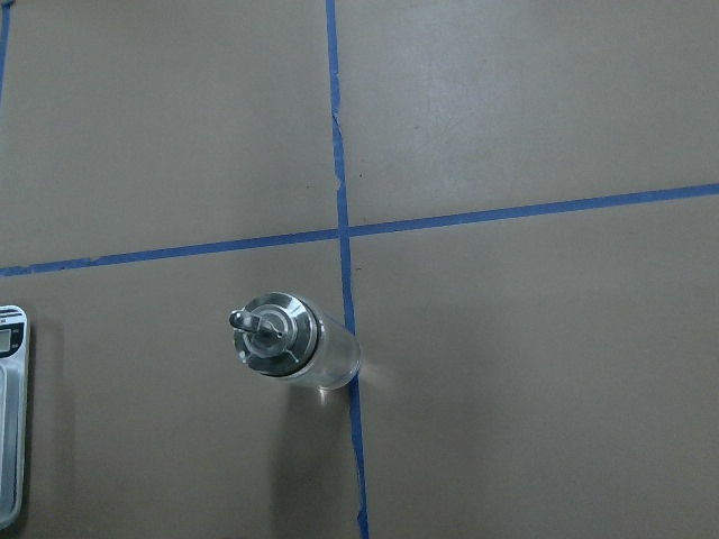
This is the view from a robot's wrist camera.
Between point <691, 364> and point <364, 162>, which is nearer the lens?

point <691, 364>

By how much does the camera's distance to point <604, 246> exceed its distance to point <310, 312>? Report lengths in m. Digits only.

0.137

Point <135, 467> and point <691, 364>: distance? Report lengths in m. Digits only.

0.502

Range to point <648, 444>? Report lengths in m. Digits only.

0.429

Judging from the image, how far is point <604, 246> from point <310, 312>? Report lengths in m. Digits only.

0.293

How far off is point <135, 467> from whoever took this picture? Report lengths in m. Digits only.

0.481

